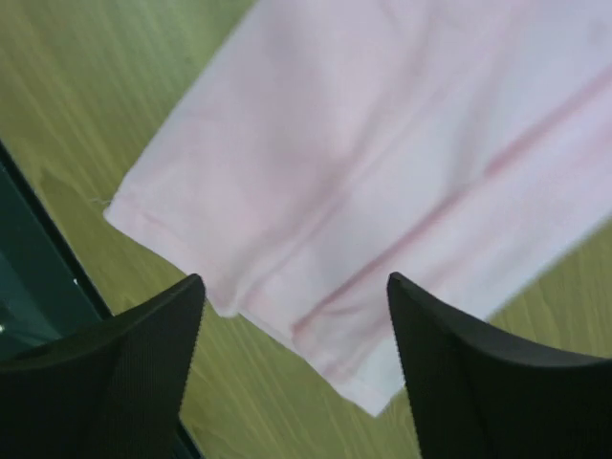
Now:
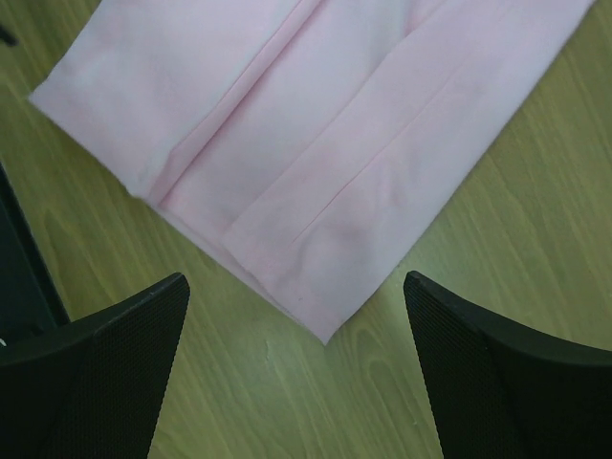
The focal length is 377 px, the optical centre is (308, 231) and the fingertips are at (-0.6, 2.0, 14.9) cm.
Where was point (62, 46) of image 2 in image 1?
[126, 149]
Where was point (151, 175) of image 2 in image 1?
[237, 299]
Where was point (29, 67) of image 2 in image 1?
[92, 167]
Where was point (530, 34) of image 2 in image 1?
out of view
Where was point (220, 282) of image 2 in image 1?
[287, 359]
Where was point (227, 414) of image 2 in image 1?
[287, 442]
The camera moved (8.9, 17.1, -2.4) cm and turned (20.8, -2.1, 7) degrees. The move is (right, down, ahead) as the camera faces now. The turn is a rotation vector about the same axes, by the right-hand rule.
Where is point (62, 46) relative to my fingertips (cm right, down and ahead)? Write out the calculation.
Same point in image 1: (126, 149)
Lens distortion: small
Without the rotation = (126, 149) rotated by (-20.8, 2.1, -7) degrees = (143, 309)
Parallax in y = 309 − 46 = 263 px
Pixels from centre = 309 − 231 = 78 px
Depth = (focal length × move down − pixels from centre × move ahead) / parallax = (377 × 17.1 − 78 × (-2.4)) / 263 = (6446.7 − (-187.2)) / 263 = 6633.9 / 263 = 25.2 cm
Right of the camera ≈ -16.7 cm
Down from the camera ≈ -12.6 cm
From the fingertips = (right, down, depth) − fingertips = (-16.7, -12.6, 25.2) − (-0.6, 2.0, 14.9) = (-16.1, -14.6, 10.3) cm
Between the fingers? no
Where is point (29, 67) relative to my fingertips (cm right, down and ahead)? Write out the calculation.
Same point in image 1: (92, 167)
Lens distortion: small
Without the rotation = (92, 167) rotated by (-20.8, 2.1, -7) degrees = (109, 331)
Parallax in y = 331 − 67 = 264 px
Pixels from centre = 331 − 231 = 100 px
Depth = (focal length × move down − pixels from centre × move ahead) / parallax = (377 × 17.1 − 100 × (-2.4)) / 264 = (6446.7 − (-240)) / 264 = 6686.7 / 264 = 25.3 cm
Right of the camera ≈ -19.1 cm
Down from the camera ≈ -11.2 cm
From the fingertips = (right, down, depth) − fingertips = (-19.1, -11.2, 25.3) − (-0.6, 2.0, 14.9) = (-18.5, -13.2, 10.4) cm
Between the fingers? no
